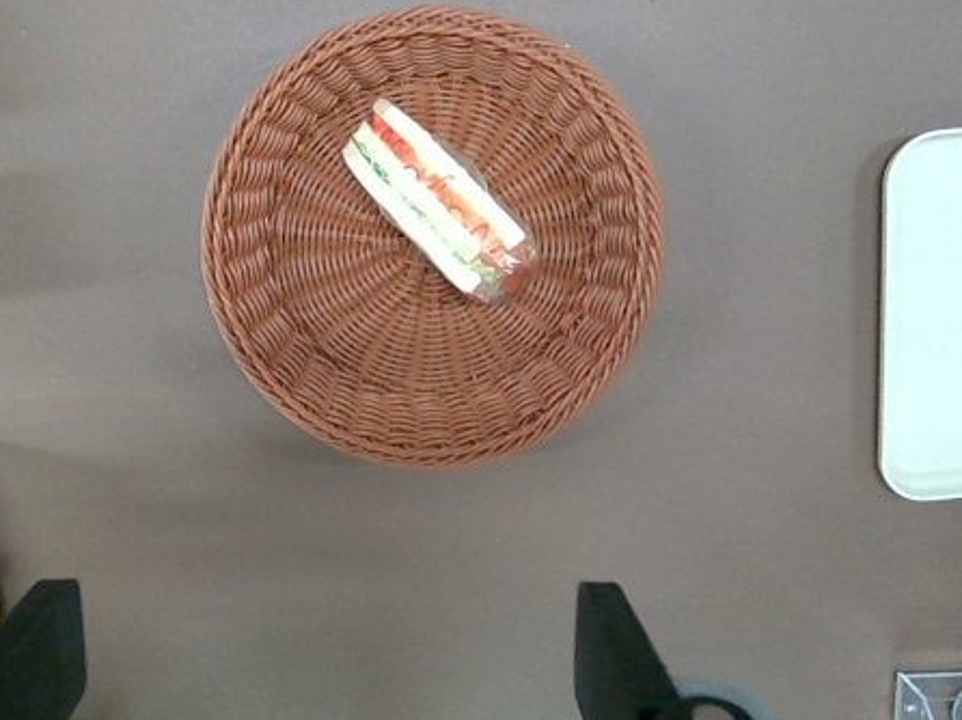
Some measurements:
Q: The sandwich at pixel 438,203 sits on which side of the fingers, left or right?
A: Should be right.
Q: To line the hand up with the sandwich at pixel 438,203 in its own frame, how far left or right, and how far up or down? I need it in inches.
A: Go 1.5in right and 2.7in up.
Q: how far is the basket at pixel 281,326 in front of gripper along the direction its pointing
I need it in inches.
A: Still 16.6in.
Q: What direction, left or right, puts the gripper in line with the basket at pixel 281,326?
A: left
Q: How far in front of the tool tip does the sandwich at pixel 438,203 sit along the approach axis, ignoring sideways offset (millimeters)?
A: About 330mm along the axis.
